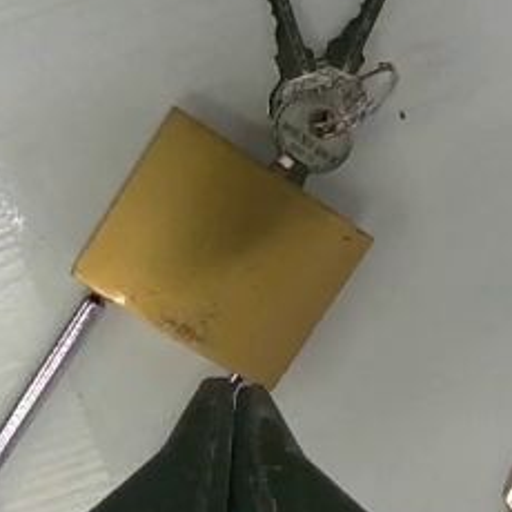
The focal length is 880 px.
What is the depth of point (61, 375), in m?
0.215
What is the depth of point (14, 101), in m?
0.199
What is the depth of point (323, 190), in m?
0.216
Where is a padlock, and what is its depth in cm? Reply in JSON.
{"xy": [210, 245], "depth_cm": 19.9}
